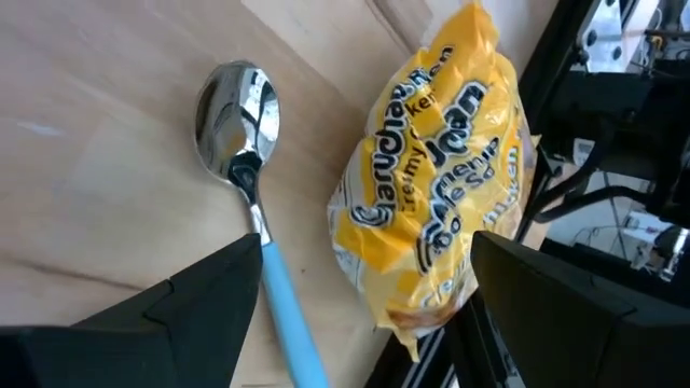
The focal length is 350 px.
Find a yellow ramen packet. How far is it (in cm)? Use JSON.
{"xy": [442, 184], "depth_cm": 12.9}
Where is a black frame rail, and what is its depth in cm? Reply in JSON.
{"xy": [566, 108], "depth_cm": 20.3}
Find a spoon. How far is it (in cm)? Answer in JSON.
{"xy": [239, 119], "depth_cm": 10.8}
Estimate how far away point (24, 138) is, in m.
0.09
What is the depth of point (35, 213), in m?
0.09
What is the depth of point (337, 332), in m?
0.19
